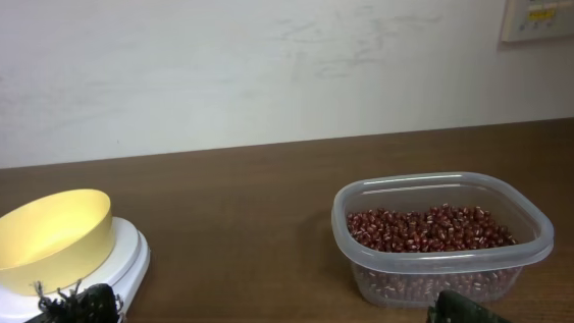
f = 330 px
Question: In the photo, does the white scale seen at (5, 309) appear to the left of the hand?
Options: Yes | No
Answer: Yes

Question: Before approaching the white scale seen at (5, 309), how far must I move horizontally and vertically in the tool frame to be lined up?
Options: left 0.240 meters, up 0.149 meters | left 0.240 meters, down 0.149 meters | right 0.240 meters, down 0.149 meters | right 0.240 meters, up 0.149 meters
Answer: left 0.240 meters, down 0.149 meters

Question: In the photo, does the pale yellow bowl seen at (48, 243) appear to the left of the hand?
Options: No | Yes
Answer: Yes

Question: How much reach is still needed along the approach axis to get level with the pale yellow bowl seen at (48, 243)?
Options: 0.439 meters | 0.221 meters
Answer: 0.221 meters

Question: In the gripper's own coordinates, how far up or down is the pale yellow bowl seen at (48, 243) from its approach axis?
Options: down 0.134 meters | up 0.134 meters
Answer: down 0.134 meters

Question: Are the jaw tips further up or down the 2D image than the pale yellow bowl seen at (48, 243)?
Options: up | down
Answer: down

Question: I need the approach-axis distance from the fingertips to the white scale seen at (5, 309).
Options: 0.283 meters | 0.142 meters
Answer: 0.142 meters

